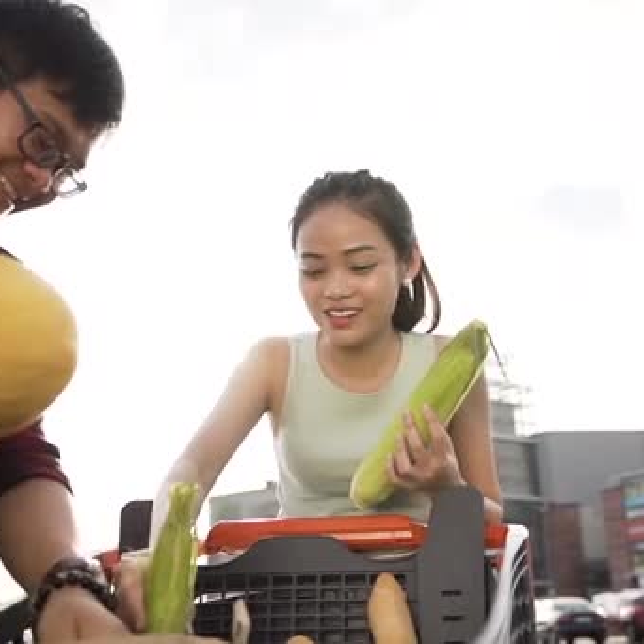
### Q: distance between the beaded bracelet at column 74, row 579 and the red shopping cart handle at column 319, row 526?
Best guess: 0.29 m.

### What's the real length of the corn cob with husk at column 426, row 392, longest dimension?
0.27 m end to end.

### Where along the depth axis is the corn cob with husk at column 426, row 392, counting from the camera?
Estimated at 1.74 m.

### How wide does the hand have to open to take the beaded bracelet?
Approximately 0.07 m.

### Width of the woman in white tank top please.
0.33 m

### Work out how long the red shopping cart handle at column 319, row 526 is.
Best guess, 0.45 m.

### What's the length of the vector from the corn cob with husk at column 426, row 392 to the woman in white tank top at column 347, row 370?
Estimated: 0.27 m.

